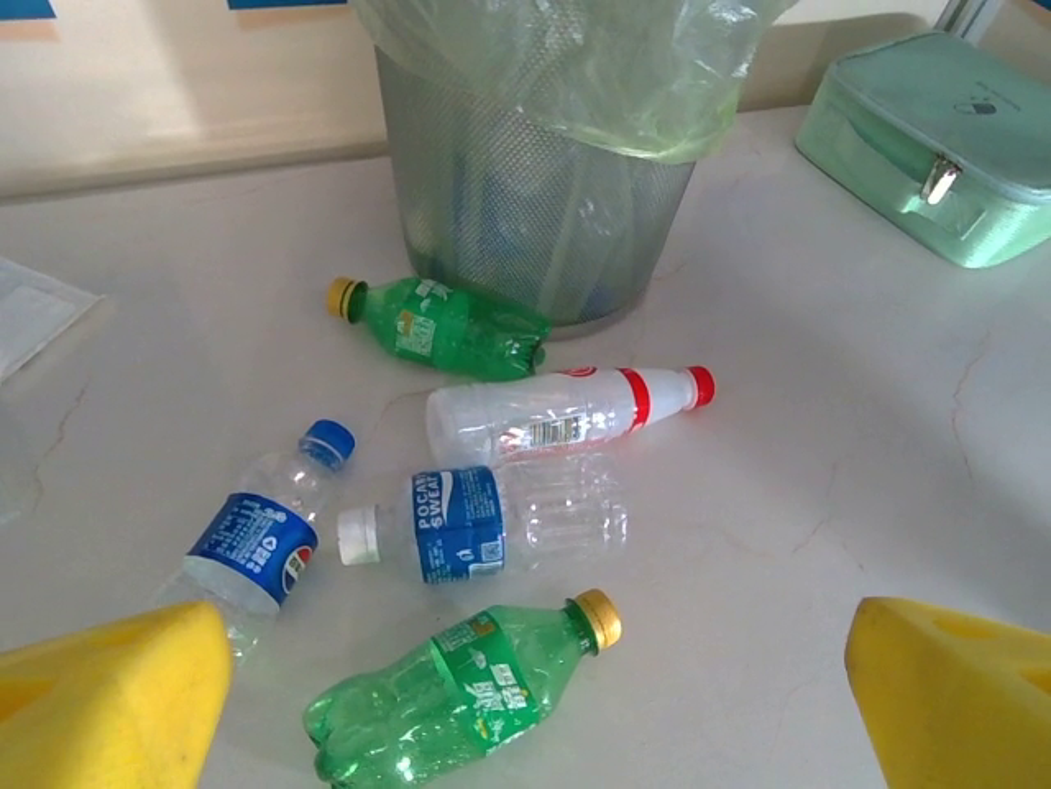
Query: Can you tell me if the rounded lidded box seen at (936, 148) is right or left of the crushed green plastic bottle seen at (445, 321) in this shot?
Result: right
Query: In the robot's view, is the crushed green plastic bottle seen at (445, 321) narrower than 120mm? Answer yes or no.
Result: yes
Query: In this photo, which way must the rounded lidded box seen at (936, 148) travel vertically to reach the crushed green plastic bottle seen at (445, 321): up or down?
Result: down
